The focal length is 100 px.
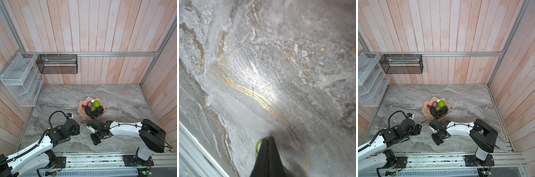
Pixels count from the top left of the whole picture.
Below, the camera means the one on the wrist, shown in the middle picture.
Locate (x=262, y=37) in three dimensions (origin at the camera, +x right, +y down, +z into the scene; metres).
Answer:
(-0.005, -0.040, 0.080)

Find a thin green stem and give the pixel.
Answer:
(256,151)

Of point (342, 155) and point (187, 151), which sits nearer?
point (342, 155)

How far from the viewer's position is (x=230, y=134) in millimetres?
119

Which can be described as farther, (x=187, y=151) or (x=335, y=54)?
(x=187, y=151)

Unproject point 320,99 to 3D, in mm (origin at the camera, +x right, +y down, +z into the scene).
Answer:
(41, 8, 77)

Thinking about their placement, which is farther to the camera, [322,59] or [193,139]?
[193,139]

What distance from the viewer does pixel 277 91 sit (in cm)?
8.7

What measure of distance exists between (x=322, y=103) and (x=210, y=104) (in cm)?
11.8

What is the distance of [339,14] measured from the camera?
0.062 metres

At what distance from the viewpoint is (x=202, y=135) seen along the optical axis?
0.138 metres

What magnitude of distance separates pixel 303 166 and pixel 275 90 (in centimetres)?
7.4

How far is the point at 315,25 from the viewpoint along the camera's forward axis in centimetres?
6.7

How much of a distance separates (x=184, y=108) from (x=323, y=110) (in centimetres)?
17.1

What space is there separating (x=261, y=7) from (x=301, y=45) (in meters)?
0.041

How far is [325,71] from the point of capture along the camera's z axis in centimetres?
7.2

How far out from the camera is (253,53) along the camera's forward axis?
86mm

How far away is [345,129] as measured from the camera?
7.7 centimetres
